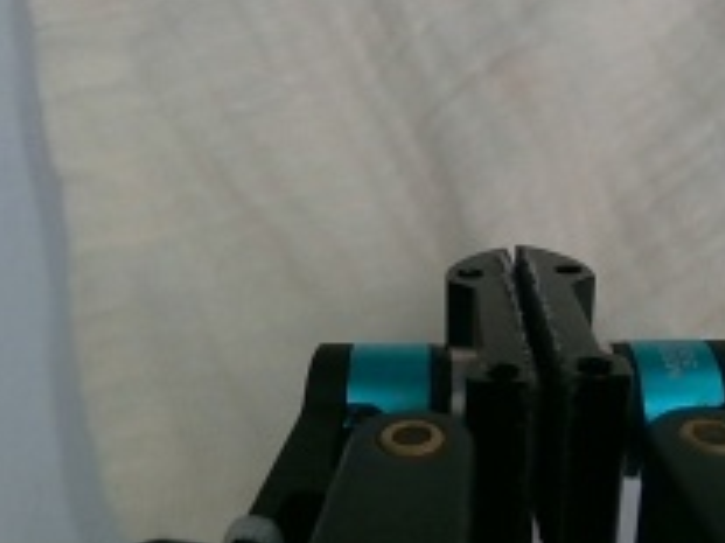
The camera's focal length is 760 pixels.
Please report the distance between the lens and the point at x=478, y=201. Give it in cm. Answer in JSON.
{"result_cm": 12.2}

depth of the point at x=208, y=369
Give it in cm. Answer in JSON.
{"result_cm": 11.8}

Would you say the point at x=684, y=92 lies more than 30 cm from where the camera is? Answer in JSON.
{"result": false}

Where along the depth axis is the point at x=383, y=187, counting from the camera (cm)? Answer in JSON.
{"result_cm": 12.5}

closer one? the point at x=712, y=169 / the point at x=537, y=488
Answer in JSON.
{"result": "point at x=537, y=488"}

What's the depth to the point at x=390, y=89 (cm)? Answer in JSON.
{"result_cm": 13.2}

